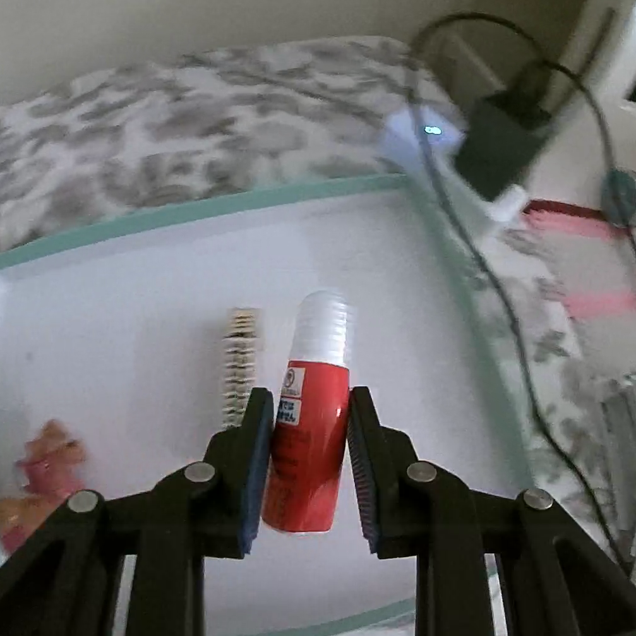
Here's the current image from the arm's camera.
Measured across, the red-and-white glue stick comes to 2 cm.
